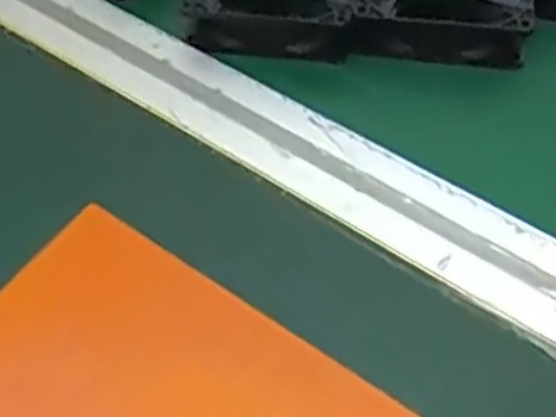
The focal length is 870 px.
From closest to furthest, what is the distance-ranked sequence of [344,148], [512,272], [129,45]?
[512,272] < [344,148] < [129,45]

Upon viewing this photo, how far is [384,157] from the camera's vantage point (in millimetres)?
372

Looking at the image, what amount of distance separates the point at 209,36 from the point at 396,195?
0.414 feet

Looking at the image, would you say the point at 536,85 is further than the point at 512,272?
Yes

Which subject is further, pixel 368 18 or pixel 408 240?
pixel 368 18

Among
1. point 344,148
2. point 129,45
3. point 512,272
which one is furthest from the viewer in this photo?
point 129,45

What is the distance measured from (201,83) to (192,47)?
3.1 cm

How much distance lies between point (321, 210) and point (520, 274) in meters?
0.082

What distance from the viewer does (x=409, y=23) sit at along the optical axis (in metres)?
0.394

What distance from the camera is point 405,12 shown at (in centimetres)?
39.7

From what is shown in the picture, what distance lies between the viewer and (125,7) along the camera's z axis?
424mm

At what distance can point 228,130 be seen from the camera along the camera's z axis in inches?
15.31

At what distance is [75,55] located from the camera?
16.21 inches

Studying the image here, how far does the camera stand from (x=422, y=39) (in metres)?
0.401

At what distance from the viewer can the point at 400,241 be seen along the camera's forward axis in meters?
0.350

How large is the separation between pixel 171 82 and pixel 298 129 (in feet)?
0.222

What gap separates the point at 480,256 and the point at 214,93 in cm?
14.0

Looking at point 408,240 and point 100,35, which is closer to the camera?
point 408,240

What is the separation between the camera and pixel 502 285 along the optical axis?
0.339 m

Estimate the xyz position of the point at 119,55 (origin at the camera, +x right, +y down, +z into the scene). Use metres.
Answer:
(-0.076, -0.074, 0.412)

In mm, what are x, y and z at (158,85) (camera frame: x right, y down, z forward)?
(-56, -57, 401)

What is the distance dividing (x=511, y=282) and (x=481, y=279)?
0.44 inches

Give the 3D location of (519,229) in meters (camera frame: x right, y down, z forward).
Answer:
(0.096, 0.008, 0.352)
